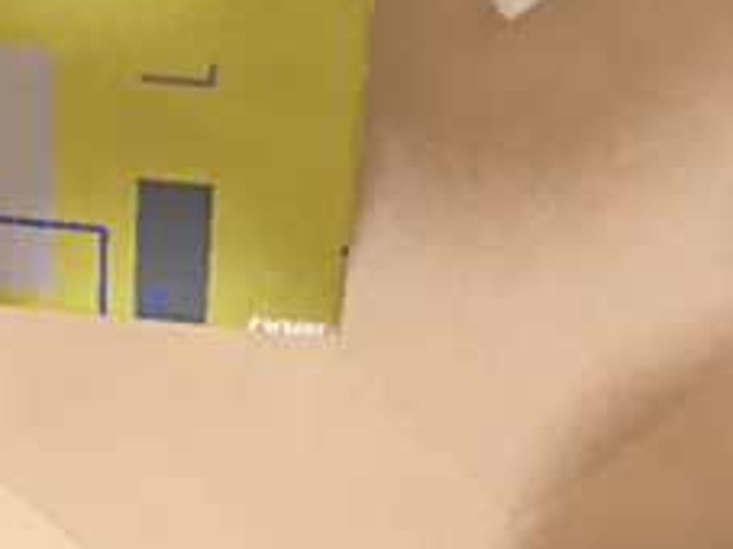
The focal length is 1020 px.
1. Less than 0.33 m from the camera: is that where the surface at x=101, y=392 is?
yes
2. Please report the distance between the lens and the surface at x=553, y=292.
I'd say 0.153 m.
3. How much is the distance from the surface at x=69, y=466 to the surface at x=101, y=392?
Around 0.014 m, point to point.
